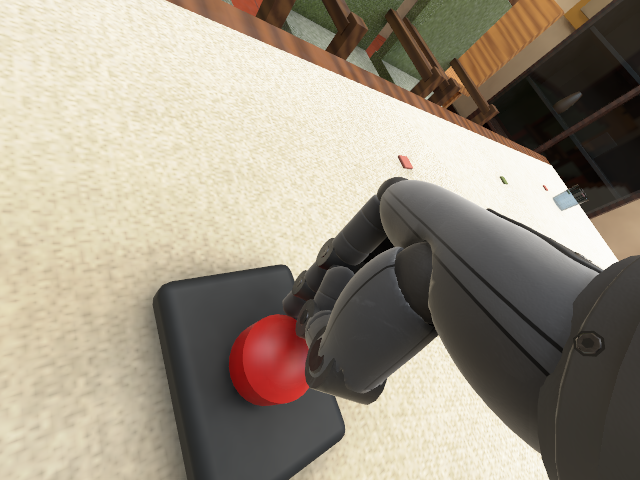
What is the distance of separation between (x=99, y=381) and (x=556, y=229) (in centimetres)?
113.5

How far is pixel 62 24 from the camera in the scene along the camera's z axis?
0.224m

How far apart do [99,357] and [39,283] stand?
48 mm

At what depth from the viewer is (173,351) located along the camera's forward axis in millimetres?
152

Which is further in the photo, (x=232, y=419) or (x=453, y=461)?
(x=453, y=461)

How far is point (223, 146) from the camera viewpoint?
0.264 m

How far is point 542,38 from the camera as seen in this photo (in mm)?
3079

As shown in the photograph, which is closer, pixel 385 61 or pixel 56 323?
pixel 56 323

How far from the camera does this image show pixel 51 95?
0.195 m

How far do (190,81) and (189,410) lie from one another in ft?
0.889

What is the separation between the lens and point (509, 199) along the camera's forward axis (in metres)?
0.750

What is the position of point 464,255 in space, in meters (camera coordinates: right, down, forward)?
(0.035, 0.004, 0.071)

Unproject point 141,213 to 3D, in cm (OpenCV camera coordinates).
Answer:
(-11.7, -1.7, 19.5)

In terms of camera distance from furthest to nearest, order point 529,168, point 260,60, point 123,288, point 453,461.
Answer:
point 529,168
point 260,60
point 453,461
point 123,288

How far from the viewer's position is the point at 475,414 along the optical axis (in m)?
0.298

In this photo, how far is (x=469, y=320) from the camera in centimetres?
6.3

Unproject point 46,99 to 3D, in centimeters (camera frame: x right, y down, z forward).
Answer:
(-17.6, -9.1, 19.2)

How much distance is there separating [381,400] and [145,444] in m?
0.166

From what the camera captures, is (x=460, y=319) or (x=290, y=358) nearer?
(x=460, y=319)

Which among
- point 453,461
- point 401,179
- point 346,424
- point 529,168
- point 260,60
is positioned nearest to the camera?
point 401,179

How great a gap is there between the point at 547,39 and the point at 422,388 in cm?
418.1

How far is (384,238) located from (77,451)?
16.7 cm

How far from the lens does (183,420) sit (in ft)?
0.471
